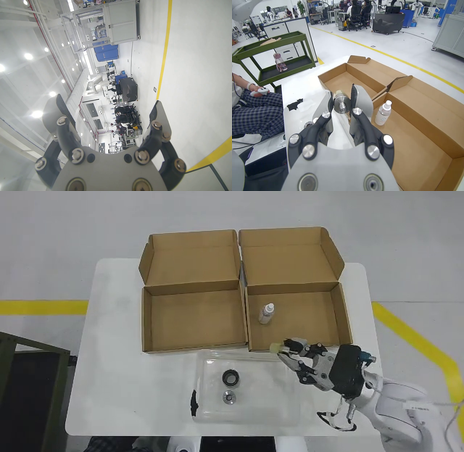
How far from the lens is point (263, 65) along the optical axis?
2.201 m

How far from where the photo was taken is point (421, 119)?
0.945ft

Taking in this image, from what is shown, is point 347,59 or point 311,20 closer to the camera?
point 347,59

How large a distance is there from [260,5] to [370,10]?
5.797 m

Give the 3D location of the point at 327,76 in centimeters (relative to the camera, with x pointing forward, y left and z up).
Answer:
(55.4, 11.0, 9.0)

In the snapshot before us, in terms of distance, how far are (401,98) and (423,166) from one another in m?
0.236

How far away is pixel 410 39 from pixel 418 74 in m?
2.082

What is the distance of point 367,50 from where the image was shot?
2.281 m

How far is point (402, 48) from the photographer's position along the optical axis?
88.62 inches

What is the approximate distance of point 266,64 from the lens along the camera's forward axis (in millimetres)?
2230

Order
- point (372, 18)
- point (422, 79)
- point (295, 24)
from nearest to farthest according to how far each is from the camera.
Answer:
point (422, 79), point (295, 24), point (372, 18)

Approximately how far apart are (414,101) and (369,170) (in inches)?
16.43

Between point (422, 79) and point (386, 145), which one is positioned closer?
point (386, 145)

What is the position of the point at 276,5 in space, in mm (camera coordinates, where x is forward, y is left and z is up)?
(4333, 3737, 4815)

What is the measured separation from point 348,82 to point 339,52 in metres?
2.052

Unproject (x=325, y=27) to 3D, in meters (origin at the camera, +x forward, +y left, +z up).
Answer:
(4.924, 1.055, 3.729)

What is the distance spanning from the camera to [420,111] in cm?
30.3

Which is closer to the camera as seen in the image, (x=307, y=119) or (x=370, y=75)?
(x=307, y=119)

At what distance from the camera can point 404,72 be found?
1.489 metres

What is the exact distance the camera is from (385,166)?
50 mm

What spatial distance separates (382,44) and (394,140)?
2.852 m

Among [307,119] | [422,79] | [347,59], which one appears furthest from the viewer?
[422,79]

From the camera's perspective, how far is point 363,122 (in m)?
0.079
